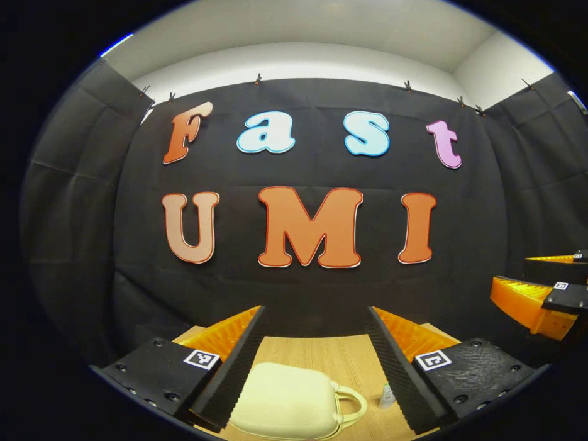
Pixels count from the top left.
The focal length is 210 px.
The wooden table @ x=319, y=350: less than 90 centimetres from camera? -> Yes.
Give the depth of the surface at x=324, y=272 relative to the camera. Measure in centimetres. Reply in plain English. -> The photo places the surface at x=324, y=272 at a depth of 74.3 centimetres.
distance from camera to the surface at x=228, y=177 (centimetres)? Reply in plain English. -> From the lens, the surface at x=228, y=177 is about 76.0 centimetres away.
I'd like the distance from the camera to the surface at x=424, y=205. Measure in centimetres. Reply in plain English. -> The camera is separated from the surface at x=424, y=205 by 68.9 centimetres.
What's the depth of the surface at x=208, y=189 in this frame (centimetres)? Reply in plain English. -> From the viewpoint of this photo, the surface at x=208, y=189 is 76.9 centimetres away.
